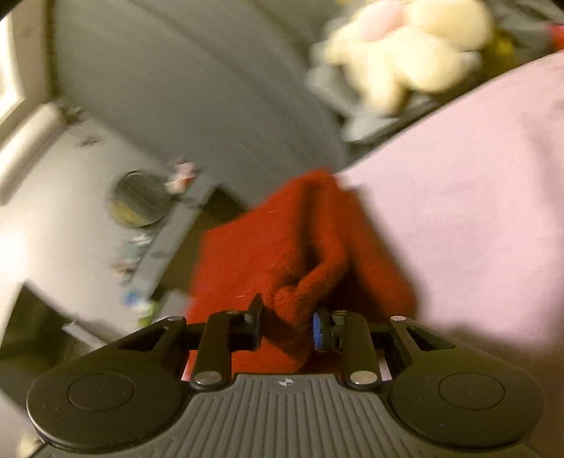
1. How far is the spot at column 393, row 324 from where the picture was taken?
About 8.1 cm.
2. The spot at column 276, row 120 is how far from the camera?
About 113.1 cm.
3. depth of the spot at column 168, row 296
About 134.9 cm.
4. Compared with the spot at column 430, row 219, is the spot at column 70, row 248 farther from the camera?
Yes.
